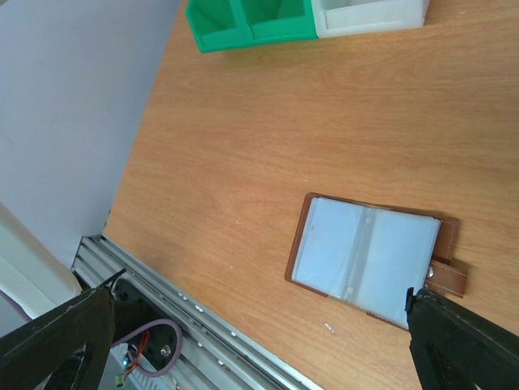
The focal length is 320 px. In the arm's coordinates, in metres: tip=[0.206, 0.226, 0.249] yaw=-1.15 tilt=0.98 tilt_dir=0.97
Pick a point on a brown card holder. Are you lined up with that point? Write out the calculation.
Brown card holder: at (443, 279)
Going straight down, the gripper lands at: (433, 304)
Gap right in the picture ≈ 0.015 m
Gap up in the picture ≈ 0.019 m
Picture right, in the arm's axes = (cos(yaw), sin(yaw)) = (cos(-1.15), sin(-1.15)) = (0.408, -0.913)
Picture up, in the arm's axes = (-sin(yaw), cos(yaw)) = (0.913, 0.408)
Move = gap right × picture right + gap up × picture up = 0.015 × (0.408, -0.913) + 0.019 × (0.913, 0.408) = (0.023, -0.006) m
New position = tip + move = (0.206, 0.226) + (0.023, -0.006) = (0.229, 0.220) m
Distance to move = √(0.023² + (-0.006)²) = 0.024 m
Lined up (within 0.02 m)? 0.024 ≥ 0.02, so no
